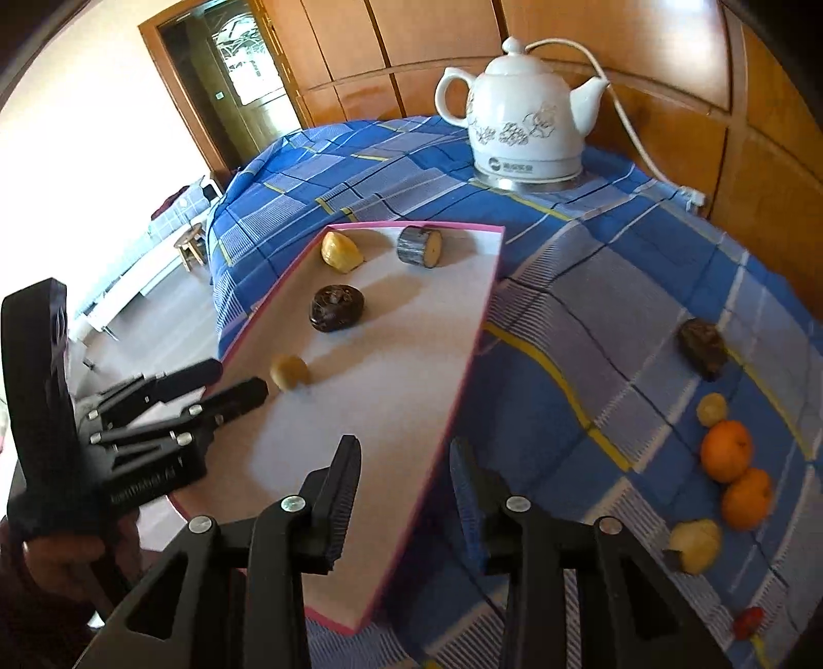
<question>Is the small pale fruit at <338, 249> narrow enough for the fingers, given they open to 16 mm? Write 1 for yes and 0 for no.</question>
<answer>0</answer>
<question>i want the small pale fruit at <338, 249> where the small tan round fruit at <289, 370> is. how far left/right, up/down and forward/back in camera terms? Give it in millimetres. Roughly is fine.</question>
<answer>left: 22, down: 113 and back: 61</answer>
